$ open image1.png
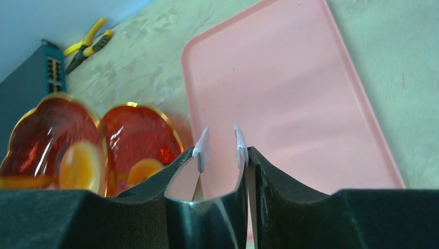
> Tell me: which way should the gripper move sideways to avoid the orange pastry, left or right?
Right.
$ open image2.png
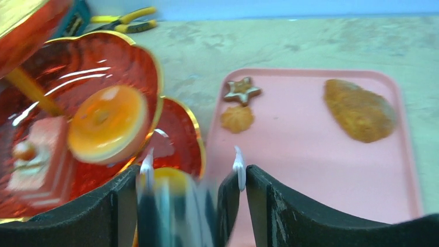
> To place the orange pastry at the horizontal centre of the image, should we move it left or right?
Left.
